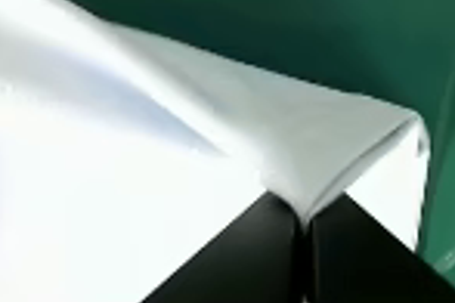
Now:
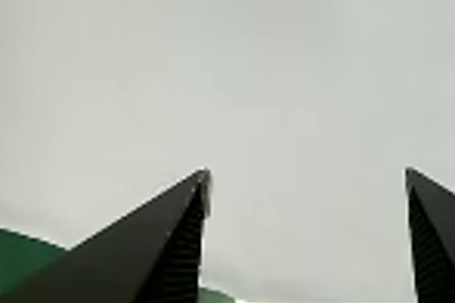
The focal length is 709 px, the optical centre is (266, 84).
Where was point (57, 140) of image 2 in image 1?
out of view
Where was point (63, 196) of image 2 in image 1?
out of view
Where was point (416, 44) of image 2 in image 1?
out of view
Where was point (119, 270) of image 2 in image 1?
on the gripper
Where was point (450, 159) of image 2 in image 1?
out of view
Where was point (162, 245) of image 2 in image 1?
on the gripper
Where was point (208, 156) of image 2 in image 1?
out of view
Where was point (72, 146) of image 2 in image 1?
out of view
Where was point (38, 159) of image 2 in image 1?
out of view
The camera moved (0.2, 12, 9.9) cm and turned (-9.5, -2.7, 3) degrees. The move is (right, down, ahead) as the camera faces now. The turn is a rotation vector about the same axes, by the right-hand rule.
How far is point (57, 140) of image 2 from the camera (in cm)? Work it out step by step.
Same point in image 1: out of view, so can't triangulate
Depth by eye: about 34.9 cm
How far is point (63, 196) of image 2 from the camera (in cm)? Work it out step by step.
Same point in image 1: out of view, so can't triangulate
Depth by eye: about 36.4 cm
